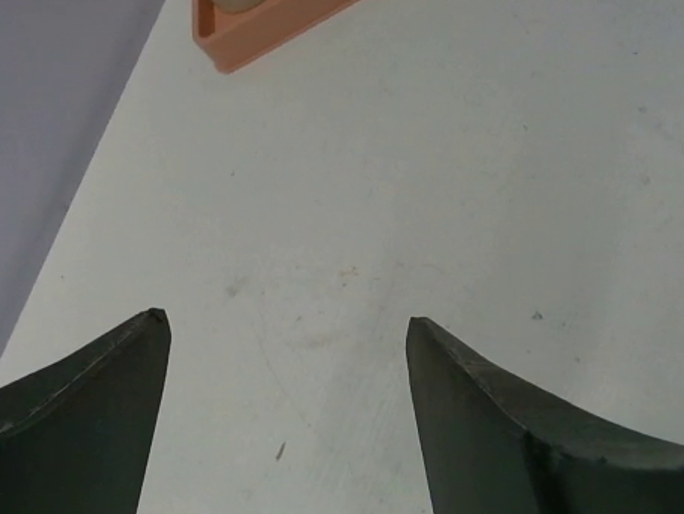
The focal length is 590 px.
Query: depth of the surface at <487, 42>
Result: 40.7 centimeters.
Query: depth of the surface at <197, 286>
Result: 46.9 centimeters.
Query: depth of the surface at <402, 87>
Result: 43.0 centimeters.
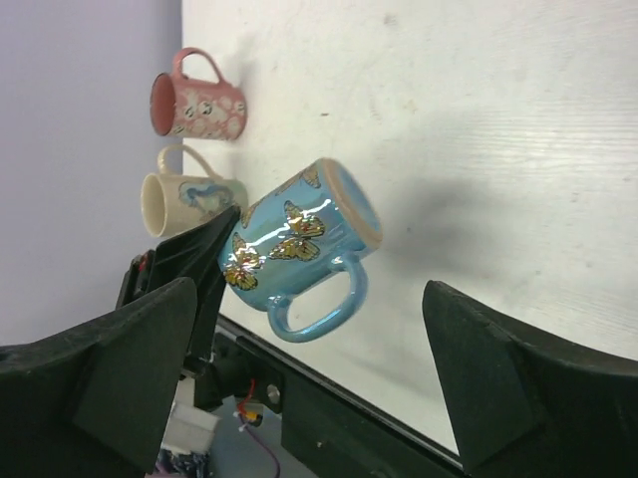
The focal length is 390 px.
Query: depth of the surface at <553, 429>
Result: 6.9 centimeters.
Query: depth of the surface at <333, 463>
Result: 53.4 centimeters.
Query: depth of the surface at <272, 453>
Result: 64.4 centimeters.
